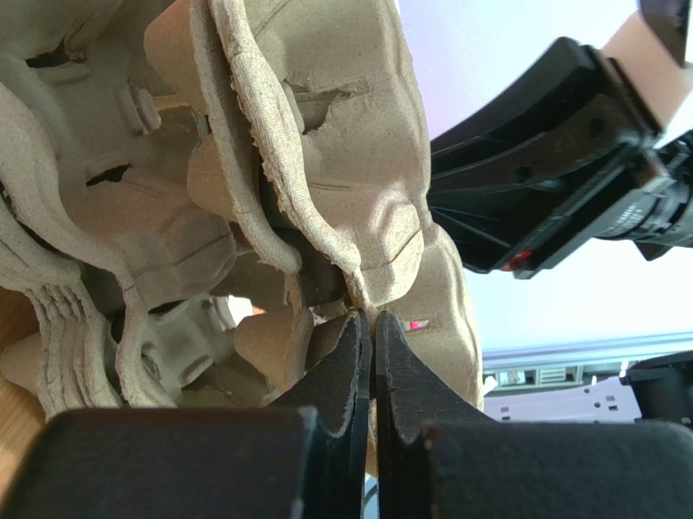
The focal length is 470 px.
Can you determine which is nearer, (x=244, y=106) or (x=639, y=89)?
(x=244, y=106)

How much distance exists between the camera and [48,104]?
0.176 metres

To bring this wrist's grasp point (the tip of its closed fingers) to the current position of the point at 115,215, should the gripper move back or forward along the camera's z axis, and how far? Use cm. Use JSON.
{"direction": "forward", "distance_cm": 3.4}

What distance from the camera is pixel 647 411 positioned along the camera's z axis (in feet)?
1.405

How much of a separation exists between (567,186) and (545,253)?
0.038 m

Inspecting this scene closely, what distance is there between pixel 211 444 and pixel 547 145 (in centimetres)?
19.9

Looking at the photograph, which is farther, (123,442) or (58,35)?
(58,35)

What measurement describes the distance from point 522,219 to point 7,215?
0.656 ft

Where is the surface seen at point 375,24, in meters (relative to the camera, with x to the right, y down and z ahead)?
(0.011, -0.087, 0.173)

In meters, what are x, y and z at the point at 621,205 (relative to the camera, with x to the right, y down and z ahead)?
(0.122, -0.024, 0.199)

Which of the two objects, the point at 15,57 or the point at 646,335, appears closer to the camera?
the point at 15,57

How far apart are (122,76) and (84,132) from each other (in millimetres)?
29

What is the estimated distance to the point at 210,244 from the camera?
189mm

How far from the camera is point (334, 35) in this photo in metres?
0.174

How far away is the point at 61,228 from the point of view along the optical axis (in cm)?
14.5

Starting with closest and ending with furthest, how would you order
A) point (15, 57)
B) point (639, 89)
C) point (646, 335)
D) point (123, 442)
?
point (123, 442) → point (15, 57) → point (639, 89) → point (646, 335)

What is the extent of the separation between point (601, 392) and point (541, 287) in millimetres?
331

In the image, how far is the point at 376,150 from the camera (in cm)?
19.0

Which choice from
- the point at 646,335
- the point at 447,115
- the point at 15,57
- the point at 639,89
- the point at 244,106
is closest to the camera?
the point at 244,106

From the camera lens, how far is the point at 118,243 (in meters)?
0.171

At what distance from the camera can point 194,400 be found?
0.794 ft

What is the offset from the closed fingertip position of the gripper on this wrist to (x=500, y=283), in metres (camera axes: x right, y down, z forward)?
(0.248, 0.020, 0.616)

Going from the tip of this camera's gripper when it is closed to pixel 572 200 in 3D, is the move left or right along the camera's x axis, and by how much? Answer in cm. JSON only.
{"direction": "right", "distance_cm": 9.3}

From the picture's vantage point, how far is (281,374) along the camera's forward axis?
0.527ft

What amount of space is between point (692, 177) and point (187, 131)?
0.245 m

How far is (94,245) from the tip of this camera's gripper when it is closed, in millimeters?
93

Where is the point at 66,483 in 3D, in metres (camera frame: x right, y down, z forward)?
(-0.018, 0.015, 0.031)
